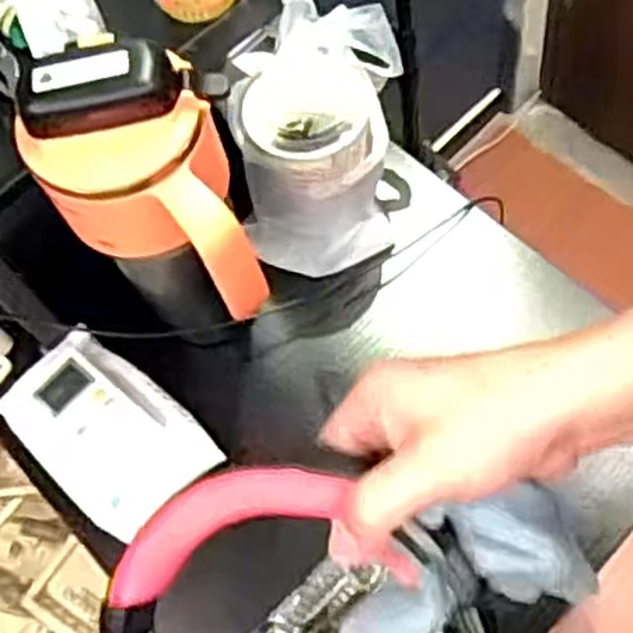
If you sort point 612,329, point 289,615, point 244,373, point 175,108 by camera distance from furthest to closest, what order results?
1. point 244,373
2. point 289,615
3. point 175,108
4. point 612,329

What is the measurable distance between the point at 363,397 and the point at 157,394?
11.54 inches

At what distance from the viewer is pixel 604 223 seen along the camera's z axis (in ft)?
6.097

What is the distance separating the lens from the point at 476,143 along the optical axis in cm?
177.8

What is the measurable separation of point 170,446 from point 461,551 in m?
0.277

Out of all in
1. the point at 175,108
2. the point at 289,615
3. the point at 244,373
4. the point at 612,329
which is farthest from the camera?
the point at 244,373

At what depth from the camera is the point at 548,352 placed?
0.373 meters

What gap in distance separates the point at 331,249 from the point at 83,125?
273 millimetres

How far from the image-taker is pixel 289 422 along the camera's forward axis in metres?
0.677

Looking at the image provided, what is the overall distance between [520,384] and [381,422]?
0.060 meters

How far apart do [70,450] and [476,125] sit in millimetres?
1323

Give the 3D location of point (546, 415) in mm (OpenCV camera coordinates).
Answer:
(91, 38, 361)

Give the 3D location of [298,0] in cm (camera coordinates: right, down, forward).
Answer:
(-1.2, -22.6, 63.8)

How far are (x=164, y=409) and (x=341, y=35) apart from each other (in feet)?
0.946

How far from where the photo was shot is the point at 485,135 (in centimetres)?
177.7

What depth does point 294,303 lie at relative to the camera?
70.4cm

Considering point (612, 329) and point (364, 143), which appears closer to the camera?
point (612, 329)

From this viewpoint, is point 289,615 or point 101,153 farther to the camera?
point 289,615

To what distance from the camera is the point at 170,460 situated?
61.9 cm

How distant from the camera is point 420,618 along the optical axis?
0.408 m

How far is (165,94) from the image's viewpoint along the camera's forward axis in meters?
0.475

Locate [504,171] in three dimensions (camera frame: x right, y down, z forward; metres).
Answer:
(0.381, -0.293, 1.801)
